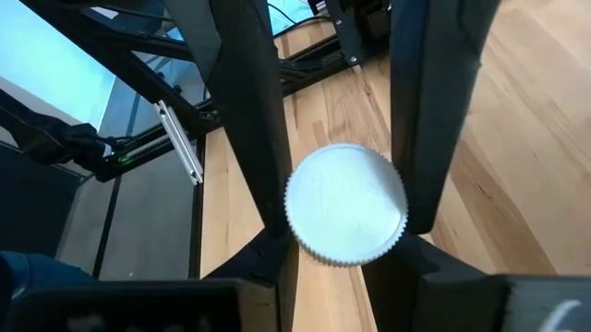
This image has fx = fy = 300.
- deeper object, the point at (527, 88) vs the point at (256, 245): The point at (527, 88).
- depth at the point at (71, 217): 217.6 cm.
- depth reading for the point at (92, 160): 60.1 cm.
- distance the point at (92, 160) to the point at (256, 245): 67.2 cm.
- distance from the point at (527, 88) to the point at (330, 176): 39.6 cm.
